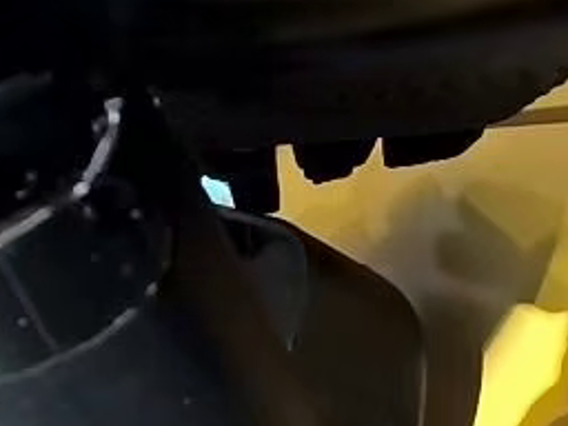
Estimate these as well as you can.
Which has the lower depth value, the spot at (x=422, y=87) or the spot at (x=482, y=371)?

The spot at (x=422, y=87).

quick q: the spot at (x=247, y=105) under 3 centimetres from the cam?

No.

How far does the camera sit from the spot at (x=78, y=367)? No need to be exact. Say it as you would aloud.

Five centimetres.

